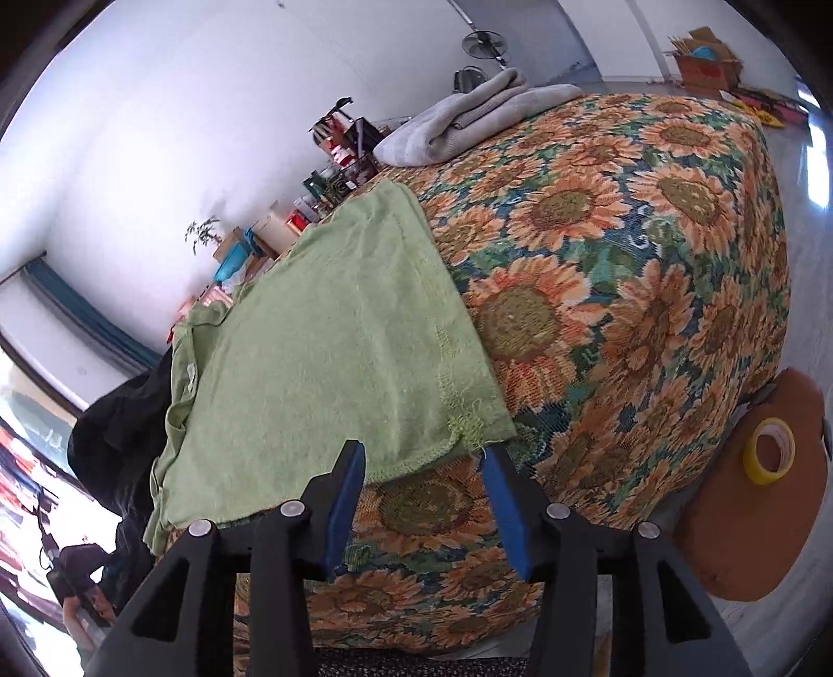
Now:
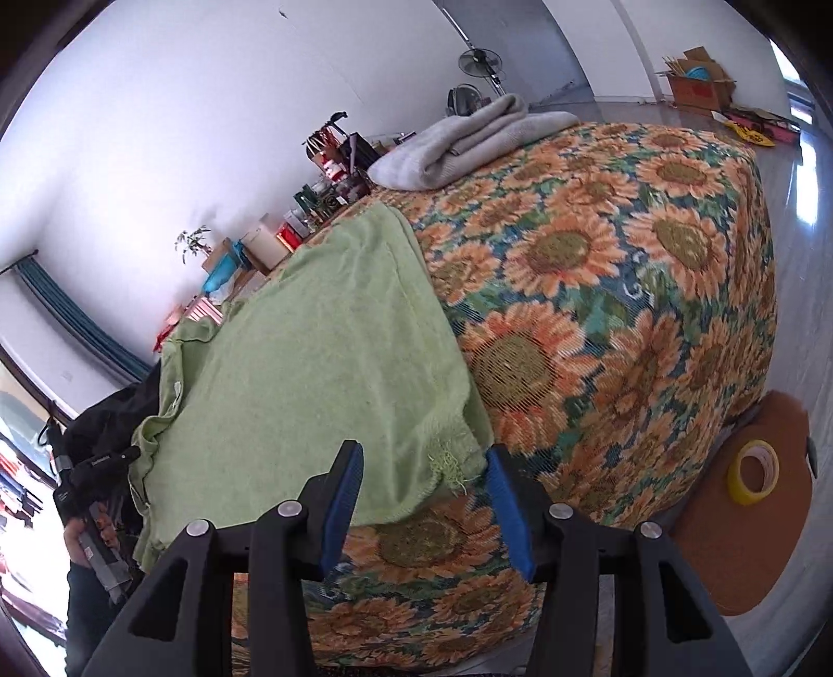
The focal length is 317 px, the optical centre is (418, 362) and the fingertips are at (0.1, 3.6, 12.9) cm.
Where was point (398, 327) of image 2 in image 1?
[402, 289]
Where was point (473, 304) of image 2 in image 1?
[477, 263]
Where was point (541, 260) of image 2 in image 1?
[545, 218]
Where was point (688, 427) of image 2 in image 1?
[703, 394]
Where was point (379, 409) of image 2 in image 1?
[382, 366]
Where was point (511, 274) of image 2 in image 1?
[515, 232]
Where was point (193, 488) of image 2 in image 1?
[203, 466]
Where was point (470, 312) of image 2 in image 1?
[474, 269]
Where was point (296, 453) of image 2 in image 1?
[300, 417]
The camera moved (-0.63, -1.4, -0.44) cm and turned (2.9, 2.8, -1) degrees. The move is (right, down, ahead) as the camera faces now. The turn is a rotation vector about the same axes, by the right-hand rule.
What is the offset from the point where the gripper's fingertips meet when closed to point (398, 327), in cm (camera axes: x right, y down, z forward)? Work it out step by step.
Match in image 1: (402, 289)
Lens distortion: small
Corrected for the turn = (402, 289) rotated by (-2.9, -2.8, 1) degrees = (388, 305)
Shift in y = 305 − 327 = -22 px
Pixels from centre = 305 − 362 = -57 px
Depth = (focal length × move down − pixels from centre × move ahead) / shift = (317 × (-1.4) − (-57) × (-0.44)) / (-22) = (-443.8 − 25.08) / (-22) = -468.88 / (-22) = 21.3 cm
Right of the camera = (x − centre x) × depth / focal length = (398 − 418) × 21.3 / 317 = -1.3 cm
Down from the camera = (y − centre y) × depth / focal length = (327 − 362) × 21.3 / 317 = -2.4 cm
Offset = (right, down, depth) − fingertips = (-1.3, -2.4, 21.3) − (0.1, 3.6, 12.9) = (-1.4, -6.0, 8.4) cm
Would closing now pinch that exact spot? no
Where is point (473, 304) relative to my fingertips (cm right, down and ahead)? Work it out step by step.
Match in image 1: (477, 263)
Lens distortion: too large to triangulate
Depth by eye ≈ 18.2 cm
Right of the camera = (x − centre x) × depth / focal length = (473 − 418) × 18.2 / 317 = 3.2 cm
Down from the camera = (y − centre y) × depth / focal length = (304 − 362) × 18.2 / 317 = -3.3 cm
Offset = (right, down, depth) − fingertips = (3.2, -3.3, 18.2) − (0.1, 3.6, 12.9) = (3.1, -6.9, 5.3) cm
Would closing now pinch that exact spot? no
